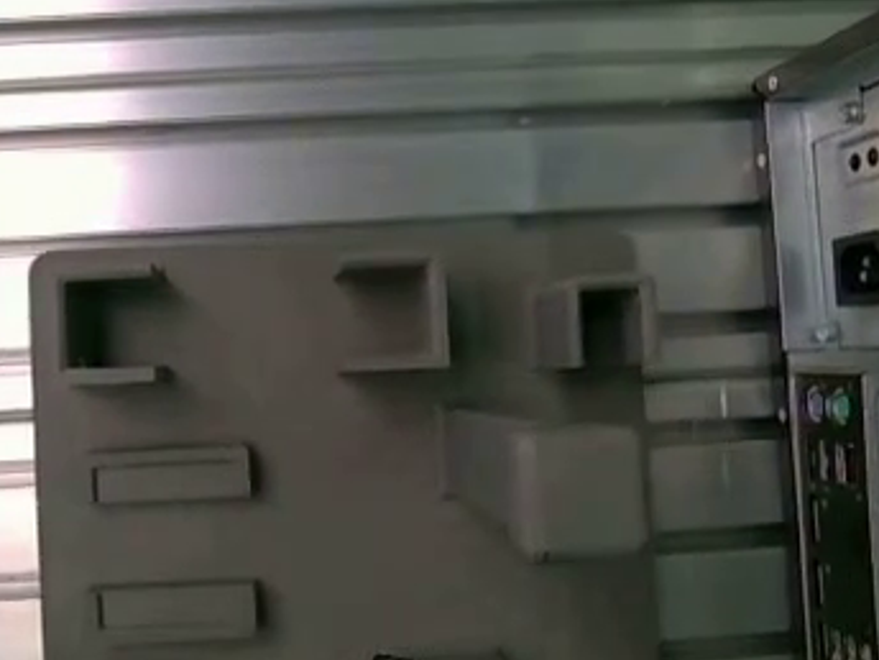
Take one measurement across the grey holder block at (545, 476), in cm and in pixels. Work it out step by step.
True size ≈ 2.8 cm
Edges: (545, 428), (545, 558)
Apparent size = 558 - 428 = 130 px
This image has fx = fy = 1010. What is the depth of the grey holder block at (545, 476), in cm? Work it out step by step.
Distance from the camera = focal length × true size / apparent size = 1010 × 2.8 / 130 = 21.8 cm
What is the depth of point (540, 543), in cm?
22.1
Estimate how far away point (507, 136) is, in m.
0.369
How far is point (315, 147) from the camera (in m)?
0.366
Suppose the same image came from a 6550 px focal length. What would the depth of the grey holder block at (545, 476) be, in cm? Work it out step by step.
Distance from the camera = focal length × true size / apparent size = 6550 × 2.8 / 130 = 141.1 cm
